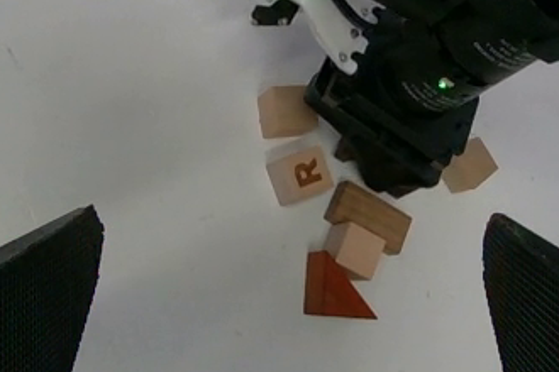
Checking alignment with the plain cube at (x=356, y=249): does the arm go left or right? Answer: That's right.
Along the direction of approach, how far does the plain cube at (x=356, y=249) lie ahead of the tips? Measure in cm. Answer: I'd say 14.6 centimetres.
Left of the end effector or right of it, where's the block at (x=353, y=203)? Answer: For the block at (x=353, y=203), it's right.
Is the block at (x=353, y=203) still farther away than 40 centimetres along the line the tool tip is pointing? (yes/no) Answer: No.
